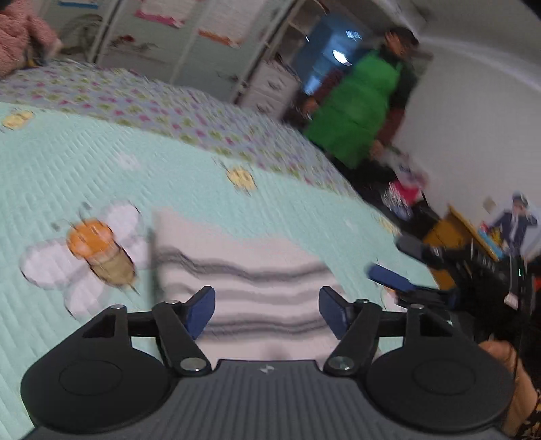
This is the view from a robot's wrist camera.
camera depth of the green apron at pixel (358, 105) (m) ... 1.28
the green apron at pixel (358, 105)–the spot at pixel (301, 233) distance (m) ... 1.16
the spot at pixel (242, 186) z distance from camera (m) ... 0.55
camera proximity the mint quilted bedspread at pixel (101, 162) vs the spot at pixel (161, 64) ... mint quilted bedspread at pixel (101, 162)
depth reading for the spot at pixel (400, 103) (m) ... 1.27
